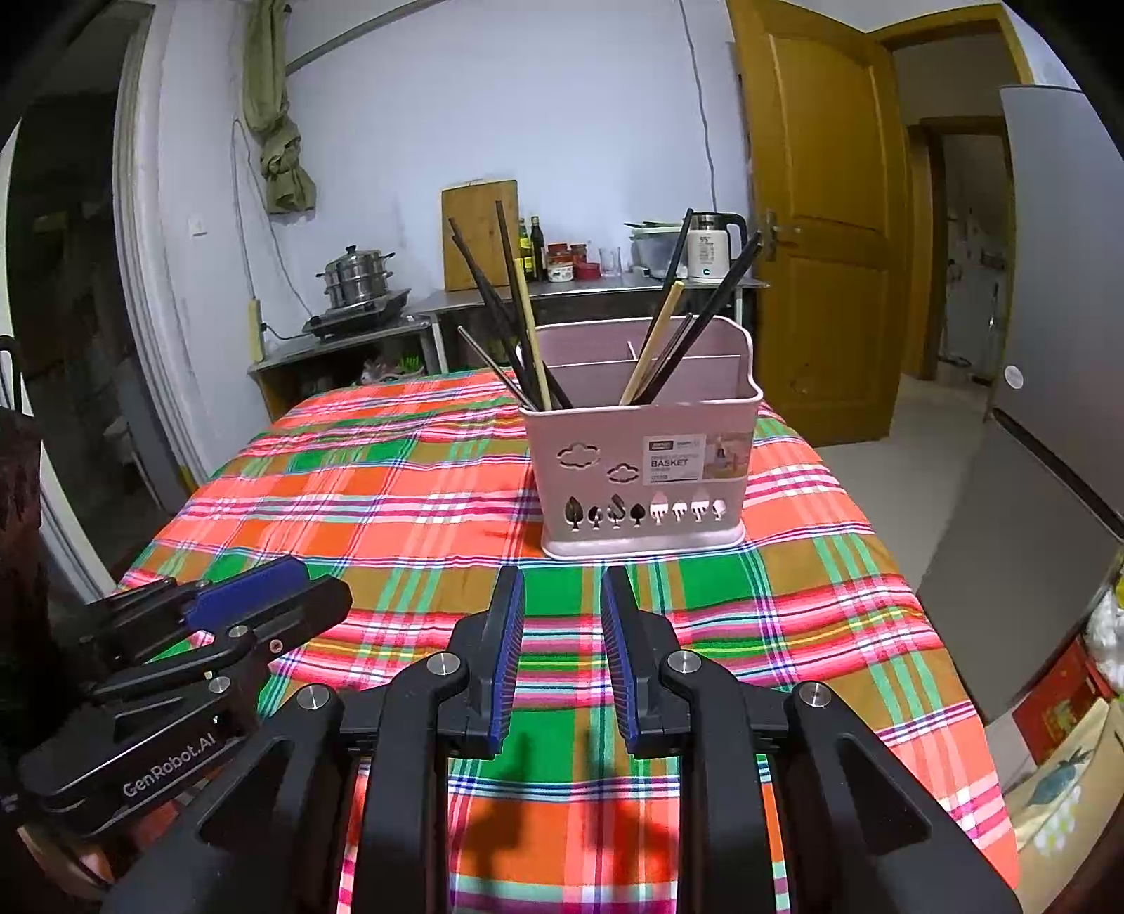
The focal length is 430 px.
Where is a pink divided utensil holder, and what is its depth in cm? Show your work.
Location: (630, 480)
Edges: (530, 446), (754, 427)
Size in pixels = √((754 - 530)² + (446 - 427)²) = 225 px
Physical size ≈ 13.5 cm
Distance = focal length × physical size / size in pixels = 430 × 13.5 / 225 = 25.8 cm
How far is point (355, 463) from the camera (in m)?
0.43
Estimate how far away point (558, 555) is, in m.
0.29
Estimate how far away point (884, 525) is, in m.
1.21
